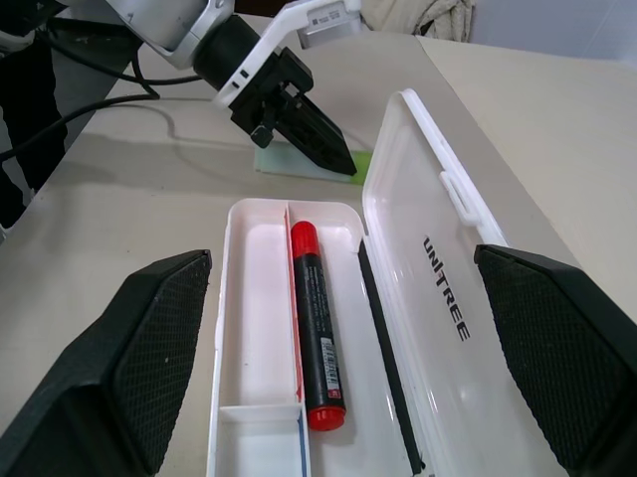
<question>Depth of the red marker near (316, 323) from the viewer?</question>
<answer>19 cm</answer>
